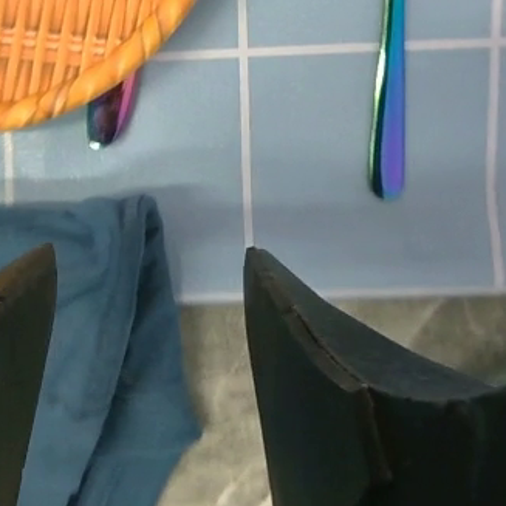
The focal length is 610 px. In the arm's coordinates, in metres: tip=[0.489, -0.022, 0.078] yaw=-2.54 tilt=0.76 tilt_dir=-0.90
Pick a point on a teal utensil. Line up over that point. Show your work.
Teal utensil: at (392, 64)
Spot straight below the gripper: (166, 223)
Offset right in the image: about 0.074 m
Offset up in the image: about 0.053 m
Image right, in the arm's axes = (cos(yaw), sin(yaw)) = (cos(-2.54), sin(-2.54)) = (-0.824, -0.566)
Image up, in the arm's axes = (-sin(yaw), cos(yaw)) = (0.566, -0.824)
Move = offset right * image right + offset up * image up = 0.074 * (-0.824, -0.566) + 0.053 * (0.566, -0.824) = (-0.031, -0.086) m
Target = tip + move = (0.489, -0.022) + (-0.031, -0.086) = (0.458, -0.108) m
Length of the move = sqrt((-0.031)^2 + (-0.086)^2) = 0.091 m
Lined up to begin with (within 0.02 m)? 0.091 >= 0.02, so no
